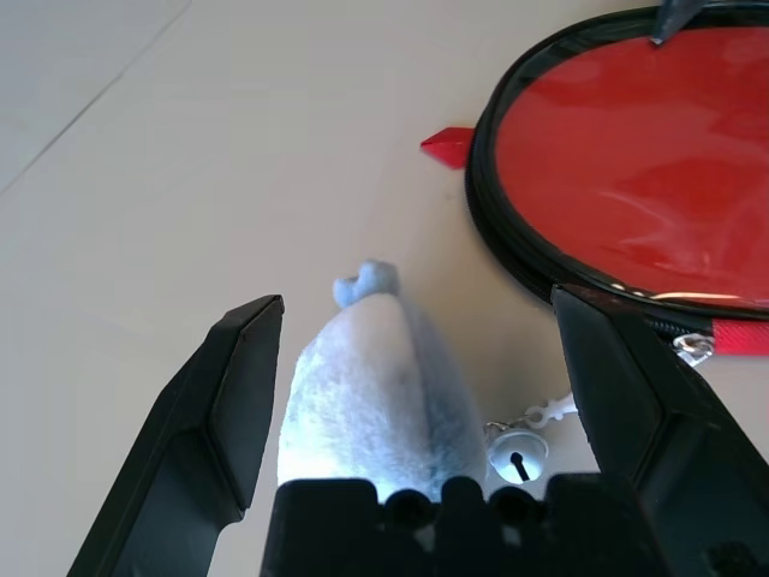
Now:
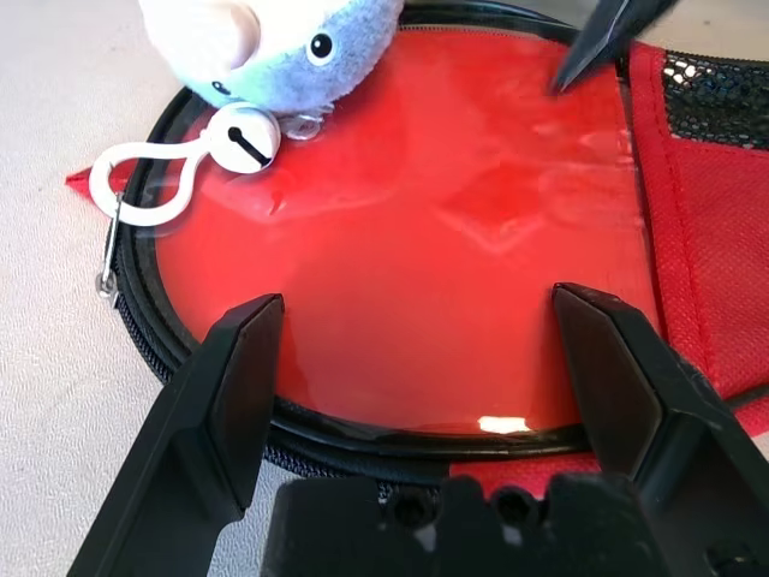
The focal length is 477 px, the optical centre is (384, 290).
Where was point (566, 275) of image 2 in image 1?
out of view
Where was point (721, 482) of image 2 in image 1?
on the gripper
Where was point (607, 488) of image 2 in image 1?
on the gripper
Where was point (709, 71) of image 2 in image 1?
out of view
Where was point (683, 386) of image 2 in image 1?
on the gripper
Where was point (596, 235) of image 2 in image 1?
out of view
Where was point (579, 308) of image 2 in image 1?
on the gripper
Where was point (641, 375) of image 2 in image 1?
on the gripper
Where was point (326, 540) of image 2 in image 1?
on the gripper
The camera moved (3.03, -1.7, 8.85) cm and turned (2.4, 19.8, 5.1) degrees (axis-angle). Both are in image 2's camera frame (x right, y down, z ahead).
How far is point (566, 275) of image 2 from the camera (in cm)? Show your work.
In image 1: out of view, so can't triangulate
Depth by eye ≈ 12.6 cm
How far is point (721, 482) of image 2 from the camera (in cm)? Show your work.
In image 1: it moves with the camera, so can't triangulate
Depth by eye ≈ 6.7 cm
